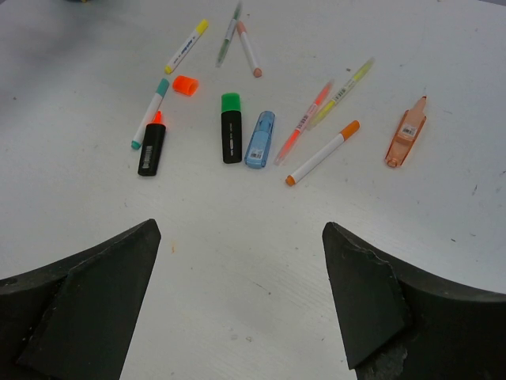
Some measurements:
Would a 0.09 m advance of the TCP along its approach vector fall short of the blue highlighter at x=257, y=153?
Yes.
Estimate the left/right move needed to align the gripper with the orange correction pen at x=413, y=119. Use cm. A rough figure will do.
Right 20 cm.
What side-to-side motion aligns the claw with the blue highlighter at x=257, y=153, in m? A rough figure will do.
Right 0.01 m.
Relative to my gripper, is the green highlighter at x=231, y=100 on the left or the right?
Left.
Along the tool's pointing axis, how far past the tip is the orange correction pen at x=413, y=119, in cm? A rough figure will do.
23 cm.
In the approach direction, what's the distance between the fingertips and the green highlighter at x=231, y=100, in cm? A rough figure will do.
28 cm.
